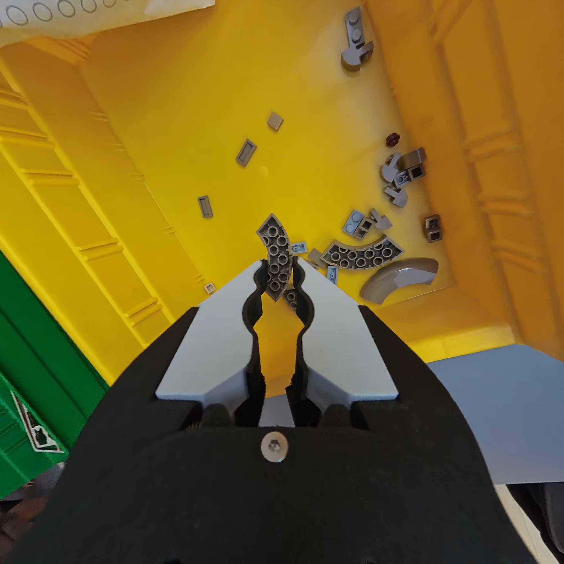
Relative to the camera, the curved grey brick at (x=277, y=259) sits at a depth of 15.0 cm.
Measured from the camera, the point at (x=226, y=185) is 17.9 cm away.
The yellow bin at (x=183, y=128) has a depth from the camera of 17.1 cm.
In camera coordinates, the point at (x=20, y=225) has a depth of 11.9 cm.
Seen from the camera, the point at (x=480, y=88) lies at a depth of 8.2 cm.
The camera is separated from the point at (x=74, y=408) by 21.0 cm.
